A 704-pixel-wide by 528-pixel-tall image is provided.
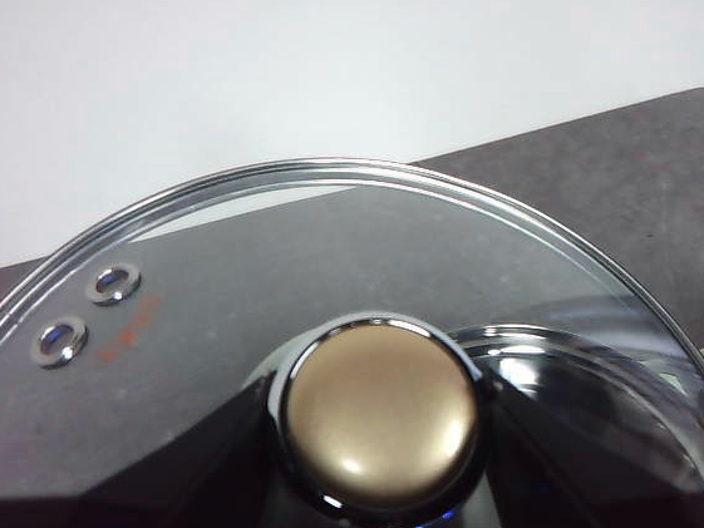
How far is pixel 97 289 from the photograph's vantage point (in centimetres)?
20.4

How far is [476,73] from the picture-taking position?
789mm

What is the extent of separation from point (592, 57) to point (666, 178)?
0.212m

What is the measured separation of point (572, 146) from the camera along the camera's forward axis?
0.859 metres

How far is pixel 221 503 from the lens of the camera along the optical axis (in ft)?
0.302

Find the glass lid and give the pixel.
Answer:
[344, 246]

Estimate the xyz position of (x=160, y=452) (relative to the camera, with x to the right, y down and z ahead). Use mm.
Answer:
(-31, 30, 93)

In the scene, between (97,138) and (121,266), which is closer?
(121,266)

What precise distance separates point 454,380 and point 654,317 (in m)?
0.097

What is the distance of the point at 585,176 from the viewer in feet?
2.603

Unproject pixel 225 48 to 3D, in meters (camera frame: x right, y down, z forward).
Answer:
(-0.147, -0.252, 0.681)

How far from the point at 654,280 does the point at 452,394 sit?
600 mm

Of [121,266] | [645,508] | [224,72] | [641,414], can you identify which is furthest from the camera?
[224,72]

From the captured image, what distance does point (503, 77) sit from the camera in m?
0.805

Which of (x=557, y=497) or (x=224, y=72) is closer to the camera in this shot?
(x=557, y=497)

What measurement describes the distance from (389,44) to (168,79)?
27.4 centimetres

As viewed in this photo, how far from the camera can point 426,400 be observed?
105 millimetres

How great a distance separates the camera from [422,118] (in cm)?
80.4
